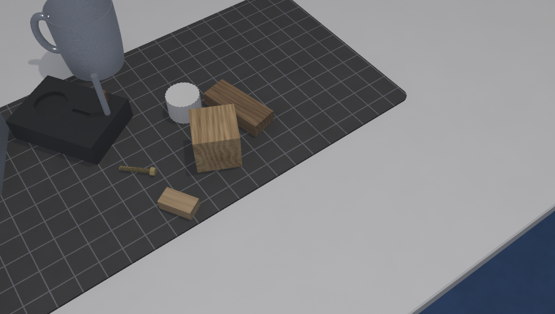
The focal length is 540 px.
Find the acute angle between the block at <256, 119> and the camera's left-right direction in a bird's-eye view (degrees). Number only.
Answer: 40
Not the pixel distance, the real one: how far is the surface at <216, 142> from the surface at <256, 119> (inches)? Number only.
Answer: 3.2
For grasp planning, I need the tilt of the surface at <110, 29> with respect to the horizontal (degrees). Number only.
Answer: 89
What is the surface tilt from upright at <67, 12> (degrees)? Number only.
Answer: 1
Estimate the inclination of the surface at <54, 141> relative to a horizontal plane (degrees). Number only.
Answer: 90
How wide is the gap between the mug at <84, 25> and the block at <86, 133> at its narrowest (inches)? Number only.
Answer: 1.2
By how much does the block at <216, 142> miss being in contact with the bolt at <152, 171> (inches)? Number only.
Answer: 1.9
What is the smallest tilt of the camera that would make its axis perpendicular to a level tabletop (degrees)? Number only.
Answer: 38
